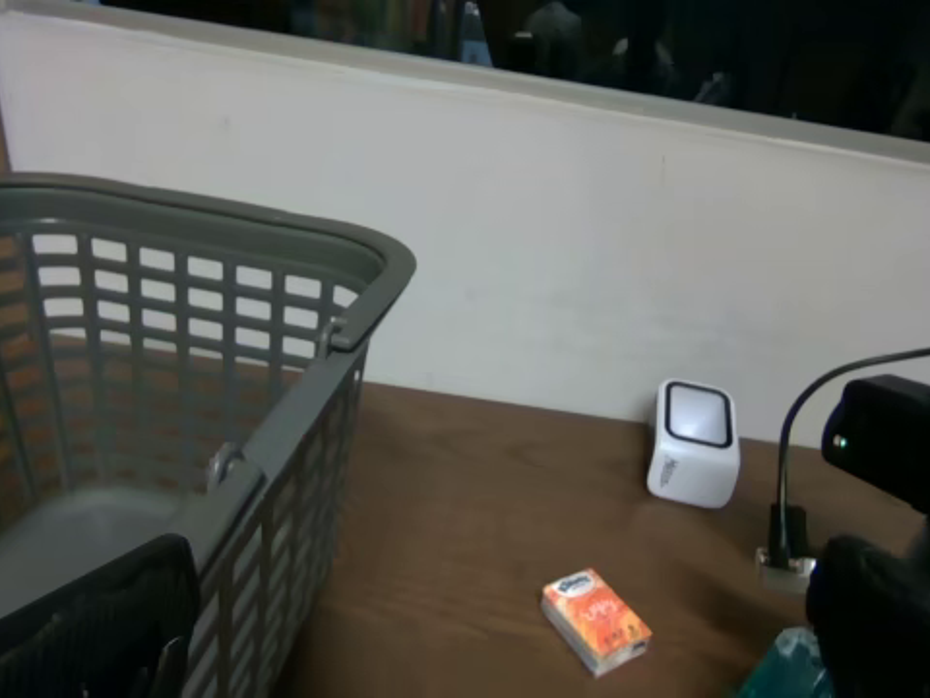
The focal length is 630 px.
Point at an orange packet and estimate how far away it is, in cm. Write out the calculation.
Location: (589, 613)
Edges: (561, 578), (627, 659)
Size in pixels = √((627 − 561)² + (659 − 578)²) = 104 px
True size ≈ 7.7 cm
Depth = focal length × true size / size in pixels = 630 × 7.7 / 104 = 46.6 cm
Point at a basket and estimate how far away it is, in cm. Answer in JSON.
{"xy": [121, 328], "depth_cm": 45.0}
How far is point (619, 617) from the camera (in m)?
0.489
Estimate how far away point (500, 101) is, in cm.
63.3
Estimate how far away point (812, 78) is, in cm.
67.5
